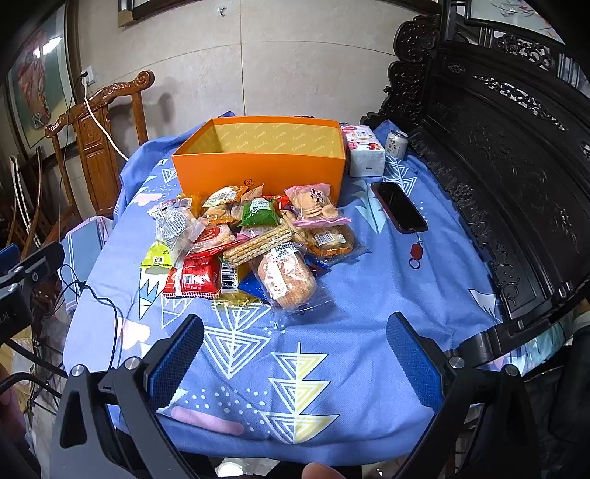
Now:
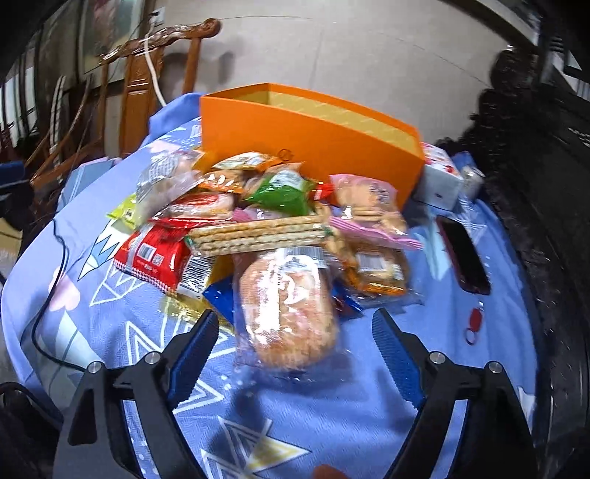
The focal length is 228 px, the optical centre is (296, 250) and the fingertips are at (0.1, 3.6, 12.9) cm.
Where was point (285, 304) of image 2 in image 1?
[285, 274]
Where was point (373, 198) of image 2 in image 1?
[314, 201]
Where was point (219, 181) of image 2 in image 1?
[214, 217]
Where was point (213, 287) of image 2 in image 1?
[242, 281]
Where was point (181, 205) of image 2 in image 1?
[200, 242]
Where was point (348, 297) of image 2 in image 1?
[317, 261]
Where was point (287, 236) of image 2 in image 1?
[274, 241]
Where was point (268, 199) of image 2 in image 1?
[252, 221]
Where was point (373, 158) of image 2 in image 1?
[309, 167]
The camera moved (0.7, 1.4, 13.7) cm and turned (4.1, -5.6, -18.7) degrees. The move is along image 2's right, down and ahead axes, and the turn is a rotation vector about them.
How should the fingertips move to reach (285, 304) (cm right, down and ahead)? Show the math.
Match in image 1: (285, 274)
Lens distortion: too large to triangulate
Estimated depth ≈ 12.6 cm
Right of the camera = (x - centre x) * depth / focal length = (285 - 296) * 12.6 / 228 = -0.6 cm
Down from the camera = (y - centre y) * depth / focal length = (304 - 250) * 12.6 / 228 = 3.0 cm
Offset = (right, down, depth) - fingertips = (-0.6, 3.0, 12.6) - (0.1, 3.6, 12.9) = (-0.7, -0.6, -0.3) cm
Between the fingers? yes
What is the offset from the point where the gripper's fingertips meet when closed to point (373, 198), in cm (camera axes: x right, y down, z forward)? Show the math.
Match in image 1: (314, 201)
Lens distortion: small
Without the rotation = (314, 201) rotated by (-4.1, 5.6, 18.7) degrees = (348, 229)
Disparity in y = 229 - 198 = 31 px
Pixels from centre = 229 - 250 = -21 px
Depth = (focal length * move down - pixels from centre * move ahead) / disparity = (228 * 1.4 - (-21) * 13.7) / 31 = (319.2 - (-287.7)) / 31 = 606.9 / 31 = 19.6 cm
Right of the camera ≈ 7.1 cm
Down from the camera ≈ -4.8 cm
Offset = (right, down, depth) - fingertips = (7.1, -4.8, 19.6) - (0.1, 3.6, 12.9) = (7.0, -8.4, 6.7) cm
Between the fingers? no
